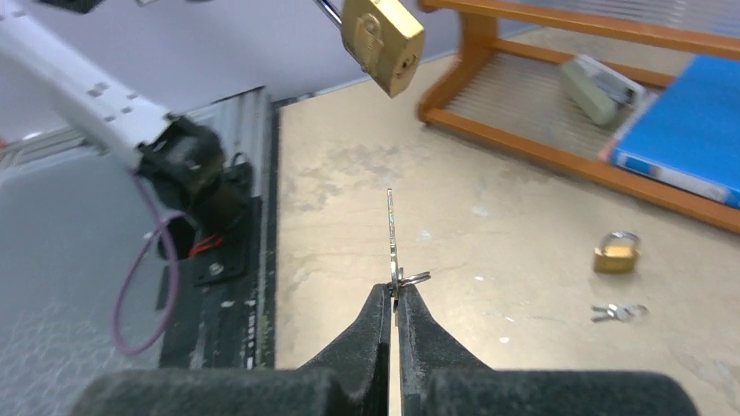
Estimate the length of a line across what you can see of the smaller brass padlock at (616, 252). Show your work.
Actual size ~ 3.9 cm
Edge pixels: (594, 252), (639, 252)
Size in the image = 639 - 594 = 45 px
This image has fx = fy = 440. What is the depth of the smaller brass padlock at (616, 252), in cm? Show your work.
Depth = focal length * actual size / size in the image = 440 * 3.9 / 45 = 38.1 cm
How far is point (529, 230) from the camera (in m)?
0.468
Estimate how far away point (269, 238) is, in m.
0.551
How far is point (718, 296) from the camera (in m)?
0.382
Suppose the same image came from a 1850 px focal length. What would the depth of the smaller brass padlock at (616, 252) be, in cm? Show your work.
Depth = focal length * actual size / size in the image = 1850 * 3.9 / 45 = 160.3 cm
